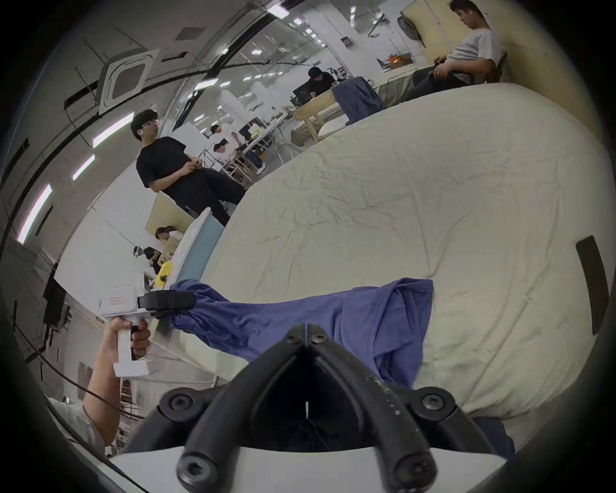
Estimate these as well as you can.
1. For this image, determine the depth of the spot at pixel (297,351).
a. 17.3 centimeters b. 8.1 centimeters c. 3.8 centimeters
b. 8.1 centimeters
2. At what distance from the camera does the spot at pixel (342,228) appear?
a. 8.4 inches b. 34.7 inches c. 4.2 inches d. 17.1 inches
d. 17.1 inches
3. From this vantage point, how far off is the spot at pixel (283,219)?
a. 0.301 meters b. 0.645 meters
b. 0.645 meters
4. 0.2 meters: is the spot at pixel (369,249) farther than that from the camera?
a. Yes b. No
a. Yes
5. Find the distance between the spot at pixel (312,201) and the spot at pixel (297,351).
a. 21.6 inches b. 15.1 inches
a. 21.6 inches
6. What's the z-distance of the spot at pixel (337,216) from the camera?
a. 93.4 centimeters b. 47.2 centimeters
b. 47.2 centimeters
